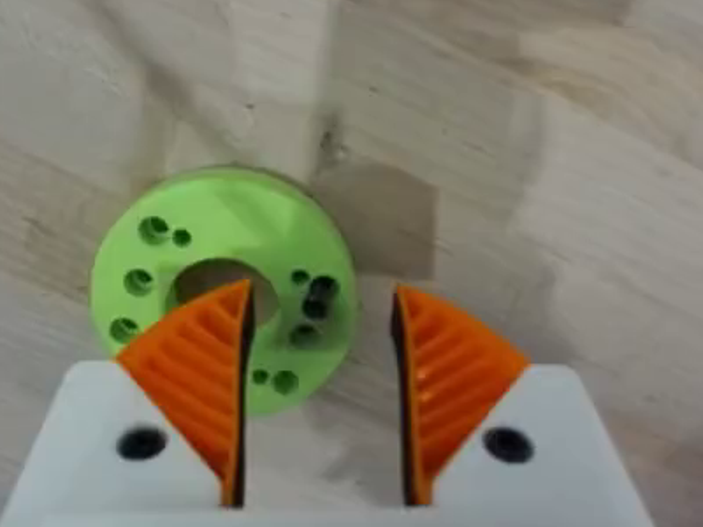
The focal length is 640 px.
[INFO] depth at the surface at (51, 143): 205 mm
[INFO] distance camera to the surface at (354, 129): 208 mm
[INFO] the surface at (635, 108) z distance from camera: 210 mm
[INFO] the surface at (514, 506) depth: 116 mm
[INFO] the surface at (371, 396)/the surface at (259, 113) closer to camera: the surface at (259, 113)
